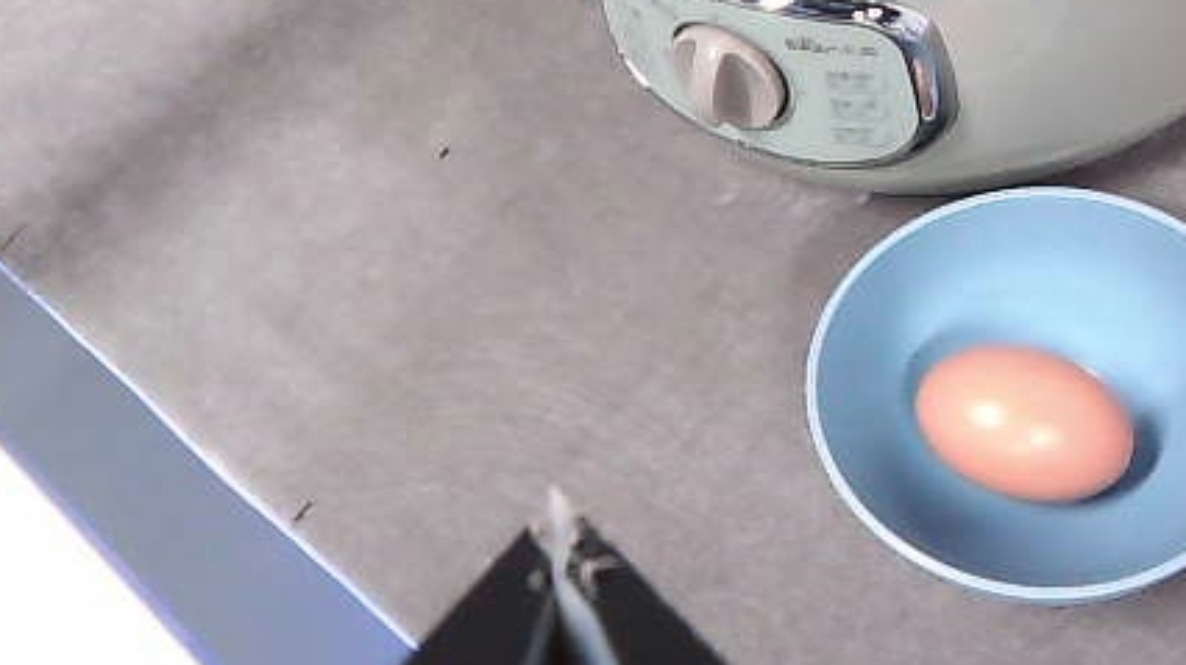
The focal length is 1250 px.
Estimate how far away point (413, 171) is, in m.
0.516
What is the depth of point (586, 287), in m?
0.462
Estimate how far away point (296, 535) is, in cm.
45.0
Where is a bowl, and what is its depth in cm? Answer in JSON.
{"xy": [1092, 276], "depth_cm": 37.1}
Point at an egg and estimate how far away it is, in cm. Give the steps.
Location: (1014, 415)
Endpoints: (1001, 492), (1048, 352)
Size in pixels = sqrt((1048 - 1001)^2 + (492 - 352)^2) = 148 px
Actual size: about 4.2 cm
Depth = focal length * actual size / size in pixels = 1250 * 4.2 / 148 = 35.5 cm
